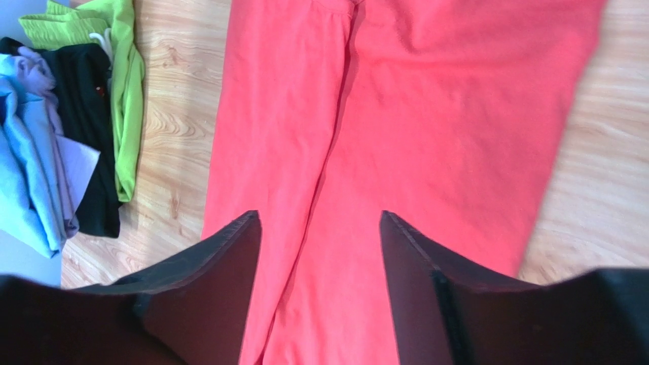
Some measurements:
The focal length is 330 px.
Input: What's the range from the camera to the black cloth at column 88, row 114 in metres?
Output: 0.384 meters.
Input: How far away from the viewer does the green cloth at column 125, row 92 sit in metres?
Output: 0.404 meters.
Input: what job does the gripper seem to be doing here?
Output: it looks like it's folding or sorting clothes.
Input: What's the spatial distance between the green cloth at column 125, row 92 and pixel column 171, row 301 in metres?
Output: 0.423 meters.
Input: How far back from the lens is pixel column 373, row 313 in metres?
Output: 0.266 meters.
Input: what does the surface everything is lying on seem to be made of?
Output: wood or something wood-look
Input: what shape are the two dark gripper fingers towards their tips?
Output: tapered with blunt tips
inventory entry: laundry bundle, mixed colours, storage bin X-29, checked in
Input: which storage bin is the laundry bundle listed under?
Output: bin X-29
